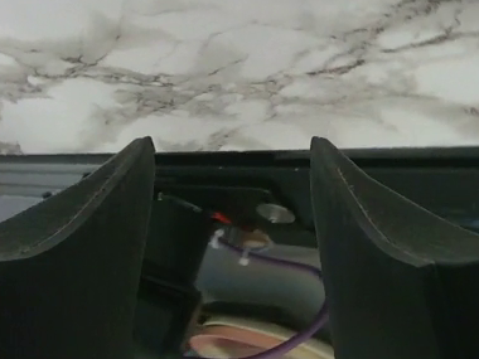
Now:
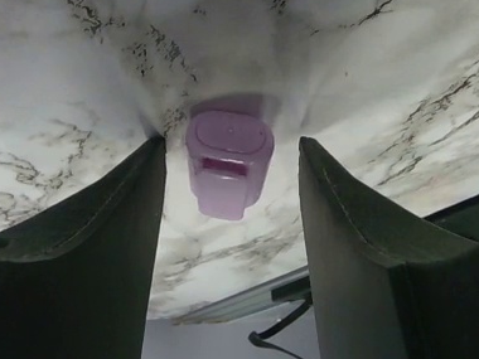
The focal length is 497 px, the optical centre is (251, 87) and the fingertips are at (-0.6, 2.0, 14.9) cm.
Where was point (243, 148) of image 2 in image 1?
out of view
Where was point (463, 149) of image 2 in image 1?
[392, 76]
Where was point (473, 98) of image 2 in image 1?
[449, 17]
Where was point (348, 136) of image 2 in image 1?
out of view
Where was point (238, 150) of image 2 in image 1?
out of view
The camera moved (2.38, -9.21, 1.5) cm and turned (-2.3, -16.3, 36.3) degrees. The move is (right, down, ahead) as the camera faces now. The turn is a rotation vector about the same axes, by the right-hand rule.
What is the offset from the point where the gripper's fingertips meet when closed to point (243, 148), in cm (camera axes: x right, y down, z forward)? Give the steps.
Same point in image 1: out of view, so can't triangulate
Estimated depth ≈ 13.3 cm
Right of the camera = (x − centre x) × depth / focal length = (243 − 251) × 13.3 / 497 = -0.2 cm
Down from the camera = (y − centre y) × depth / focal length = (148 − 87) × 13.3 / 497 = 1.6 cm
Offset = (right, down, depth) − fingertips = (-0.2, 1.6, 13.3) − (-0.6, 2.0, 14.9) = (0.4, -0.4, -1.6) cm
Between the fingers? maybe
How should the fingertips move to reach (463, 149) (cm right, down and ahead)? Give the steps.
Same point in image 1: (392, 76)
Lens distortion: small
Corrected for the turn = (392, 76) rotated by (2.3, 16.3, -36.3) degrees = (507, -85)
Parallax in y = -85 − 149 = -234 px
Pixels from centre = -85 − 87 = -172 px
Depth = (focal length × move down − pixels from centre × move ahead) / parallax = (497 × (-9.21) − (-172) × 1.5) / (-234) = (-4577.37 − (-258)) / (-234) = -4319.37 / (-234) = 18.5 cm
Right of the camera = (x − centre x) × depth / focal length = (463 − 251) × 18.5 / 497 = 7.9 cm
Down from the camera = (y − centre y) × depth / focal length = (149 − 87) × 18.5 / 497 = 2.3 cm
Offset = (right, down, depth) − fingertips = (7.9, 2.3, 18.5) − (-0.6, 2.0, 14.9) = (8.5, 0.3, 3.6) cm
Between the fingers? no
